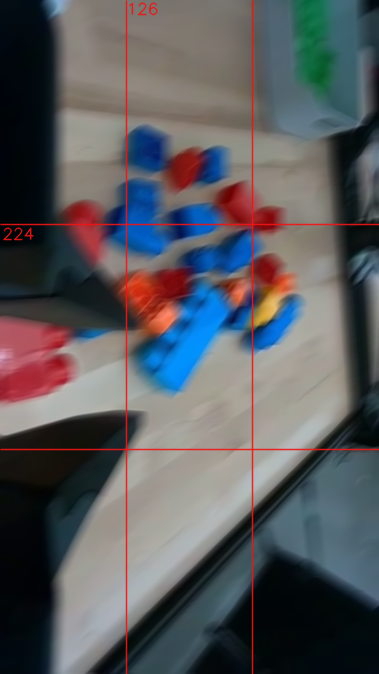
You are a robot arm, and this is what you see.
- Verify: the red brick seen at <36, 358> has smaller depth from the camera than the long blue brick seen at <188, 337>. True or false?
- true
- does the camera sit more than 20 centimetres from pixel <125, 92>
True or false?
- true
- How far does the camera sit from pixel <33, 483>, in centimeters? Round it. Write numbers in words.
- six centimetres
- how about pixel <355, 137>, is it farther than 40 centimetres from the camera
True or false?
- true
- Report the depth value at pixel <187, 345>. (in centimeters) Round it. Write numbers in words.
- thirty-seven centimetres
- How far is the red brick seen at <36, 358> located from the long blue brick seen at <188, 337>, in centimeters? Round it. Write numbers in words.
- sixteen centimetres
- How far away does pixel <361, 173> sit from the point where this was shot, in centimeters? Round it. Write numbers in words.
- sixty-six centimetres
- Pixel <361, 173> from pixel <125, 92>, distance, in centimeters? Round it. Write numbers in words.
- fifty-two centimetres
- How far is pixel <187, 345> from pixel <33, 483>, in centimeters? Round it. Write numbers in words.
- thirty-one centimetres
